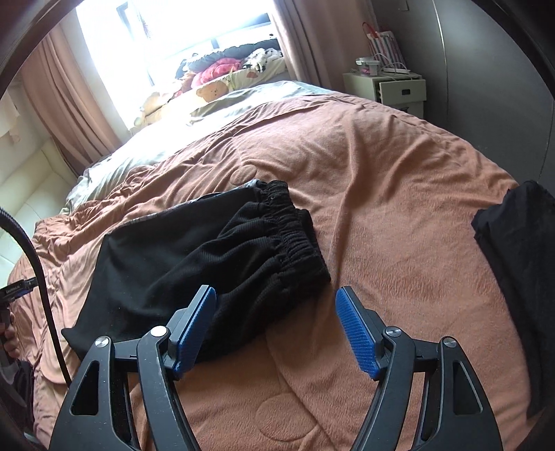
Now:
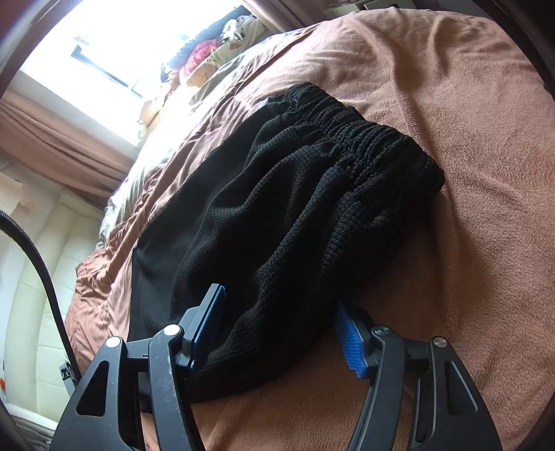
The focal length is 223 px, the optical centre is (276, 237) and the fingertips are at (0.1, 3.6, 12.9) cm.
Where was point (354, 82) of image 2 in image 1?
[321, 183]
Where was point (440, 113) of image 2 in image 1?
[362, 232]
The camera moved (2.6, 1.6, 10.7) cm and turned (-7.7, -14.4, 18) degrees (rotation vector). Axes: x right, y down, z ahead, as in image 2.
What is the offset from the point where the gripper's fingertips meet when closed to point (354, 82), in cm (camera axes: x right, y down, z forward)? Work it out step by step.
Match in image 1: (321, 183)
Lens distortion: too large to triangulate
Estimated depth ≈ 19.5 cm
Right of the camera ≈ 8.9 cm
Down from the camera ≈ -17.5 cm
From the fingertips = (right, down, depth) - fingertips = (8.9, -17.5, 19.5) - (0.1, 3.6, 12.9) = (8.8, -21.1, 6.6) cm
If I closed now, would that point be between the fingertips? no
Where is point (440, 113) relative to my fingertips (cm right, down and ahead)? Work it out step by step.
Match in image 1: (362, 232)
Lens distortion: too large to triangulate
Estimated depth ≈ 12.0 cm
Right of the camera ≈ 13.2 cm
Down from the camera ≈ -10.0 cm
From the fingertips = (right, down, depth) - fingertips = (13.2, -10.0, 12.0) - (0.1, 3.6, 12.9) = (13.1, -13.6, -0.9) cm
If I closed now, would that point be between the fingertips? no
